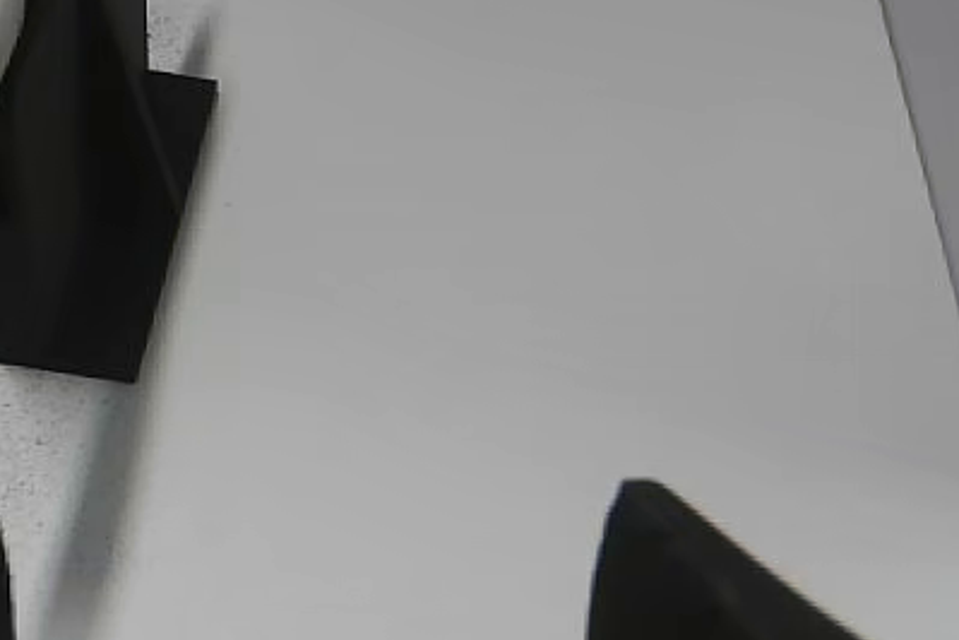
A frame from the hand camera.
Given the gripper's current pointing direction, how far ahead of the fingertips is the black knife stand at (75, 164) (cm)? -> approximately 28.9 centimetres
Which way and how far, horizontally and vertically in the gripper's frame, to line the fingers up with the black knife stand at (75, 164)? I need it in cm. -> 7.4 centimetres left / 3.8 centimetres down
